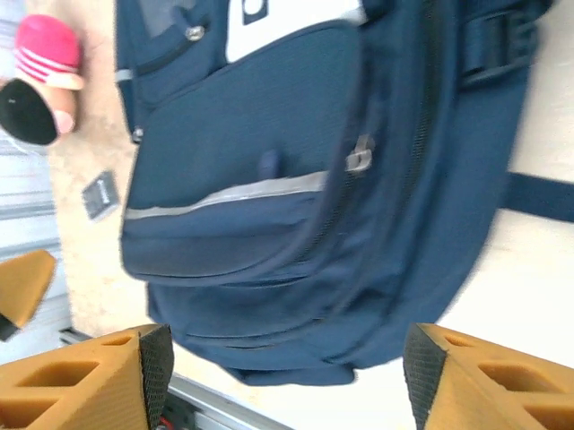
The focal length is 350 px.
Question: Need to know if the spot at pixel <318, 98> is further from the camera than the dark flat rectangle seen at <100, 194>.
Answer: no

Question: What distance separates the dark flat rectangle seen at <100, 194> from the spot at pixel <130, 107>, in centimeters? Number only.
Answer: 19

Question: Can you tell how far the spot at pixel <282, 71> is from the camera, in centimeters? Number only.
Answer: 22

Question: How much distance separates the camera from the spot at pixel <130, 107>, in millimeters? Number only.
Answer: 375

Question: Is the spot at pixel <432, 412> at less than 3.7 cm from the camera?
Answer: no

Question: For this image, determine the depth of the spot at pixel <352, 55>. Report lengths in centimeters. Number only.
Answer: 18

